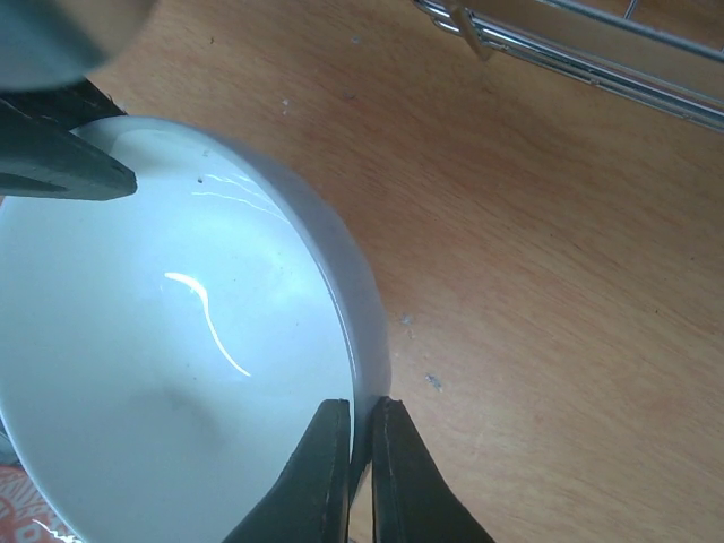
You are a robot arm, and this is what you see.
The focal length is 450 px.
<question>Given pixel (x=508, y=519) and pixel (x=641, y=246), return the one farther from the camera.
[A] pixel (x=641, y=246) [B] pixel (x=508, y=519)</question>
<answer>B</answer>
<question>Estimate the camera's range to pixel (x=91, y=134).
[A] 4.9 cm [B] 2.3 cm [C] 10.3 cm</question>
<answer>C</answer>
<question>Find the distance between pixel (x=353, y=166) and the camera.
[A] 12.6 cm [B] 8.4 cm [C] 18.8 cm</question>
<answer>C</answer>
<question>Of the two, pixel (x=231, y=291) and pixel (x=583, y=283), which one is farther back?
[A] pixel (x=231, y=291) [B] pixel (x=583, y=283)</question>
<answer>B</answer>
